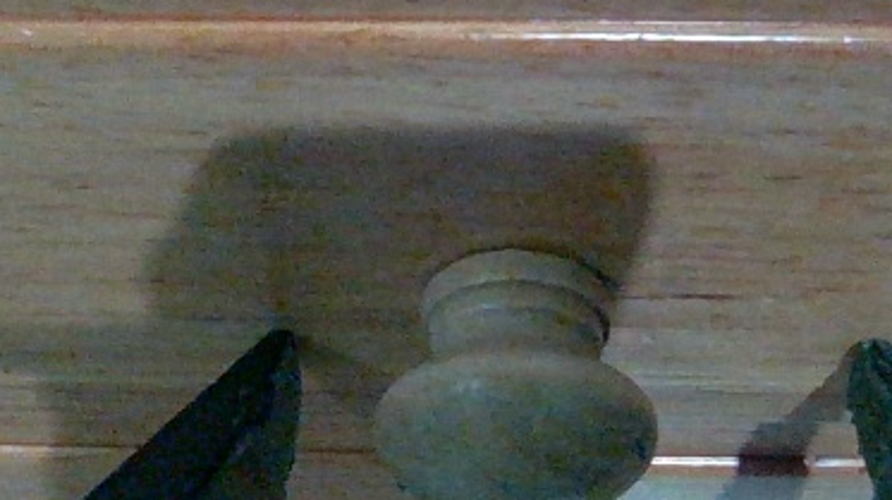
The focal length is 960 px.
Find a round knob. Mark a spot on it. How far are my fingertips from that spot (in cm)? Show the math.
Where the fingertips would meet: pixel (568, 370), depth ≈ 10.2 cm
Round knob: pixel (515, 431), depth ≈ 7.7 cm
Forward = object depth - fingertip depth = 7.7 - 10.2 = -2.5 cm
Right of the fingertips ≈ -0.6 cm
Down from the fingertips ≈ 0.0 cm
Total distance = √(forward² + right² + down²) = √((-2.5)² + (-0.6)² + 0.0²) = 2.6 cm
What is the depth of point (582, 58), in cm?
7.1
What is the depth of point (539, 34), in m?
0.07
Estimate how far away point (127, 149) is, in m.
0.08
